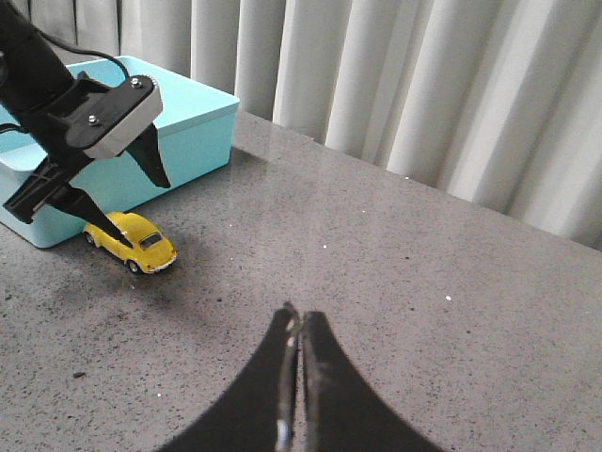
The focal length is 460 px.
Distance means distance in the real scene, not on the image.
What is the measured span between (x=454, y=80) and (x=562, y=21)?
14.9cm

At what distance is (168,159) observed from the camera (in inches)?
22.71

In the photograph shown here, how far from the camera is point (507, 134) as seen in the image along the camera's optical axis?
2.139 ft

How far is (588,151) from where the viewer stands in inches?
24.18

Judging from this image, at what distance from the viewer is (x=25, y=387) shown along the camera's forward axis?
0.357 m

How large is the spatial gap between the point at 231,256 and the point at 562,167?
47.5 centimetres

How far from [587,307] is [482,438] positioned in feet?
0.830

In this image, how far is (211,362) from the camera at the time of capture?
1.317ft

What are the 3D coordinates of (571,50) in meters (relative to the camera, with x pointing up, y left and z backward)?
(0.212, -0.342, -0.596)

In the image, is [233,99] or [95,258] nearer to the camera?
[95,258]

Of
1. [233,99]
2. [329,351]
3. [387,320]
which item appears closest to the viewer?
[329,351]

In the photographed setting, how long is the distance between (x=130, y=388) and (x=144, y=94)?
22.9 cm

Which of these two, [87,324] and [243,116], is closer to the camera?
[87,324]

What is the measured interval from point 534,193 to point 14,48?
0.666 m

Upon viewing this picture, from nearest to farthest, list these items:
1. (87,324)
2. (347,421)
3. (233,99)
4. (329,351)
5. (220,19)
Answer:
(347,421)
(329,351)
(87,324)
(233,99)
(220,19)

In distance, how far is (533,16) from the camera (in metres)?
0.581

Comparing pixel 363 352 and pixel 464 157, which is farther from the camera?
pixel 464 157

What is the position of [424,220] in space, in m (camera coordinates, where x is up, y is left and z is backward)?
(-0.007, -0.168, -0.645)

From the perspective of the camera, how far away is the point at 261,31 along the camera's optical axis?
2.609 feet

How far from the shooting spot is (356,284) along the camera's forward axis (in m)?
0.513

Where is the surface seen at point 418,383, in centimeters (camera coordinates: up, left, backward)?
(-14.9, -10.1, -41.3)

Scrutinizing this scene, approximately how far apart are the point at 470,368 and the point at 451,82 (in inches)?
16.39

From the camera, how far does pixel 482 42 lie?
0.647m
